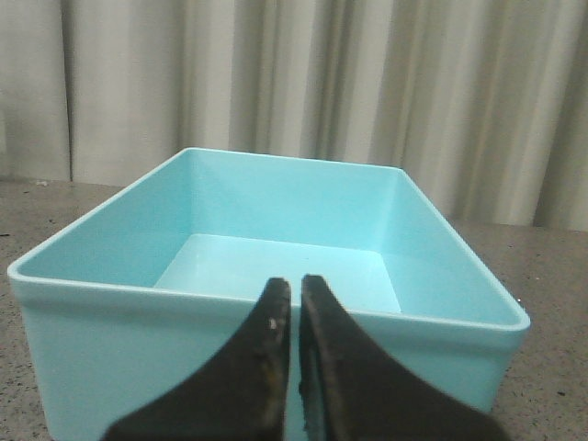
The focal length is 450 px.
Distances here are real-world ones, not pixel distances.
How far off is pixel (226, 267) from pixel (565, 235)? 52.9 centimeters
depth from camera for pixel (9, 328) 33.5 centimeters
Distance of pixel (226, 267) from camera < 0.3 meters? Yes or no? no
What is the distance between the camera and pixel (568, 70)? 63.0 centimeters
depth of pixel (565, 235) 68.4 centimeters
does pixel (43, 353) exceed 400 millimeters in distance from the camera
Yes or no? no
